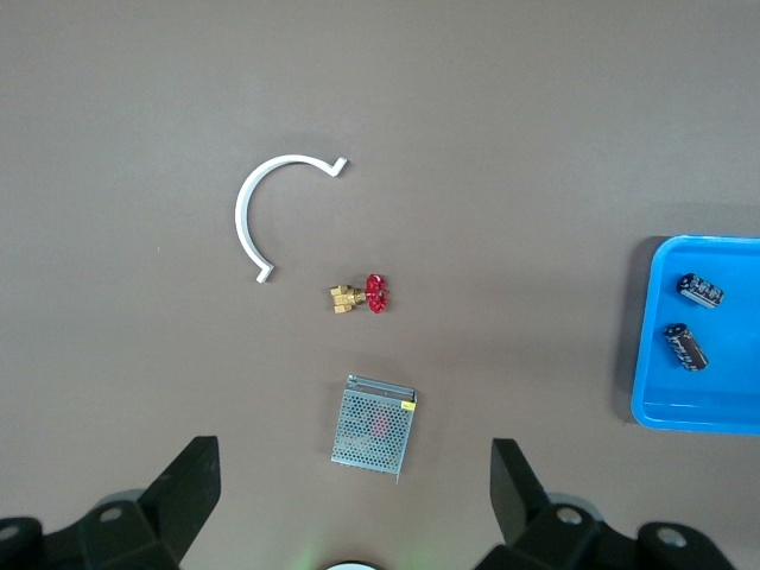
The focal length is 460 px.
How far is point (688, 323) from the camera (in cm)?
62.5
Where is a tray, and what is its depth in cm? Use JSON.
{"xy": [659, 356], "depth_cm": 63.3}
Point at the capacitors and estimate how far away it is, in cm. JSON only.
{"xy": [686, 347], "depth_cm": 60.4}
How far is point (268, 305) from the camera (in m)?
0.648
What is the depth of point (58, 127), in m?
0.619
